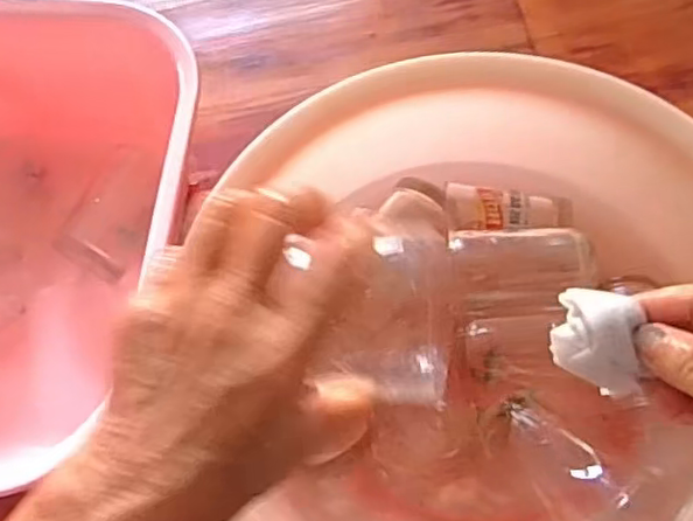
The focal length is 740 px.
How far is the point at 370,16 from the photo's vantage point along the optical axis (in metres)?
0.60

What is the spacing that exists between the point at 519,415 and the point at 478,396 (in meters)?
0.04

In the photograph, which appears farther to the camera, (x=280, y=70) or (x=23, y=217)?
(x=280, y=70)

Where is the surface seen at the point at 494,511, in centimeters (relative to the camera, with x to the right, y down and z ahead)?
(8.5, 14.5, 42.7)

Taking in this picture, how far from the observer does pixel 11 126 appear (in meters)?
0.53

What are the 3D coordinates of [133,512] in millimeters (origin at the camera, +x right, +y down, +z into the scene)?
(-68, 80, 235)

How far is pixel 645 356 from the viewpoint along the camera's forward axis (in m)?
0.32

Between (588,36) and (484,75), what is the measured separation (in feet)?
0.61

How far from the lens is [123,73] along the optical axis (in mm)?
546

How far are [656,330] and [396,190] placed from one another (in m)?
0.20

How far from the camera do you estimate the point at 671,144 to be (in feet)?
1.38

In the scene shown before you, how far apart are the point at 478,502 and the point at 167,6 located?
1.489 ft

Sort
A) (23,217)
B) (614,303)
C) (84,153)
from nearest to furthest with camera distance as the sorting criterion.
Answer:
(614,303), (23,217), (84,153)

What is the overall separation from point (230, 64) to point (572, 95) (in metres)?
0.27

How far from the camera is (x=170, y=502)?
24.0cm

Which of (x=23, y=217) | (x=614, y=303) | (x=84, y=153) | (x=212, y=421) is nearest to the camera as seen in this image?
(x=212, y=421)

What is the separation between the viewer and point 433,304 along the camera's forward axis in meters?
0.46

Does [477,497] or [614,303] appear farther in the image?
[477,497]

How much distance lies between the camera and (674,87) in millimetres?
552

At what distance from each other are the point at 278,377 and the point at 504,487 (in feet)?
0.77

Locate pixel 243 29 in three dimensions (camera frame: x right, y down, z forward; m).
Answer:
(-0.084, -0.187, 0.598)

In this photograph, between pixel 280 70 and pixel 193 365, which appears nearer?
pixel 193 365

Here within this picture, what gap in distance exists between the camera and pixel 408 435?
0.43 m
